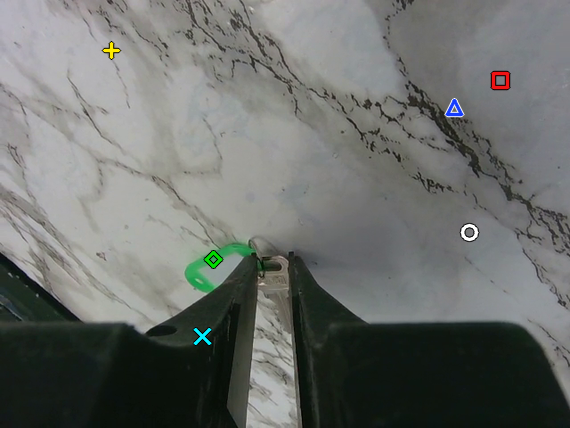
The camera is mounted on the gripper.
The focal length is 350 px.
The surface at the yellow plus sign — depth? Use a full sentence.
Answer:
Measured from the camera, the surface at the yellow plus sign is 12.1 cm away.
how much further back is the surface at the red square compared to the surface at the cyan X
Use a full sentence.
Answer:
Measured from the camera, the surface at the red square sits behind the surface at the cyan X by 2.1 cm.
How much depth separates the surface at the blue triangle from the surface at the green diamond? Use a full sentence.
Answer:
The depth offset of the surface at the green diamond relative to the surface at the blue triangle is 7.6 cm.
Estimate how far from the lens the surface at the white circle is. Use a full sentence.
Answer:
The surface at the white circle appears at a camera distance of 11.4 cm.
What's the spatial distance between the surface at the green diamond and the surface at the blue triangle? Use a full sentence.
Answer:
The surface at the blue triangle lies at a distance from the surface at the green diamond of about 12.2 cm.
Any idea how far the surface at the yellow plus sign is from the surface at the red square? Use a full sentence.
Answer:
The direct distance between the surface at the yellow plus sign and the surface at the red square works out to 12.2 cm.
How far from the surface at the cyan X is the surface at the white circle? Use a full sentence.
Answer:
The vector from the surface at the white circle to the surface at the cyan X has a length of 9.2 cm.
